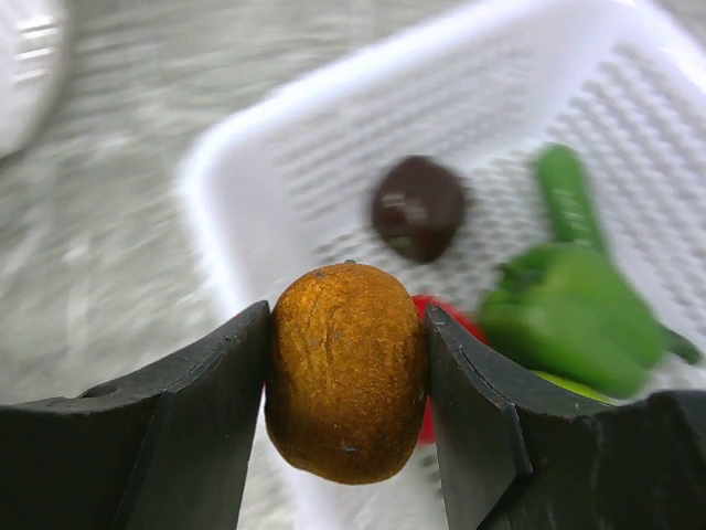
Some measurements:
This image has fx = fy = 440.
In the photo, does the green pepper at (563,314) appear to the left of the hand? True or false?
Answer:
False
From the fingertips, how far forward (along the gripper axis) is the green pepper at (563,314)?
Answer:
Around 3.6 centimeters
